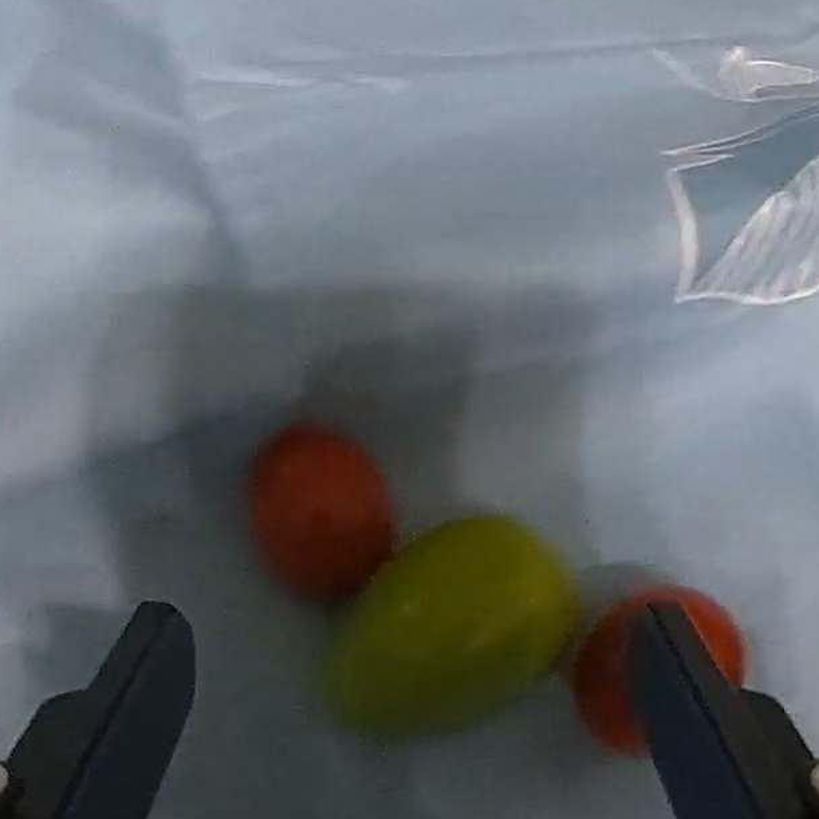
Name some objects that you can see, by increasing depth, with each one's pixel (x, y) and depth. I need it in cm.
green fruit: [471, 613], 12.3 cm
red tomato: [599, 672], 13.5 cm
red tomato: [322, 508], 13.7 cm

